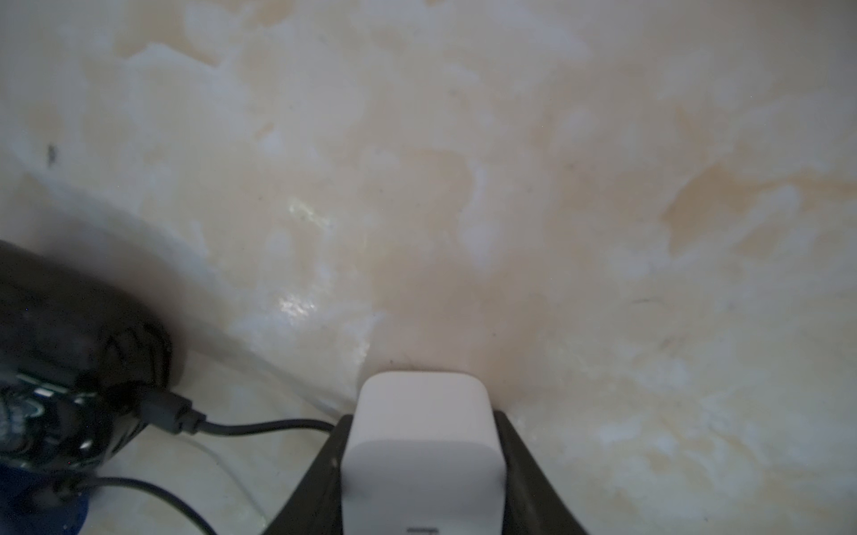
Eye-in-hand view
how far r the fingers from the white adapter block
Report lengths in cm. 2.8 cm
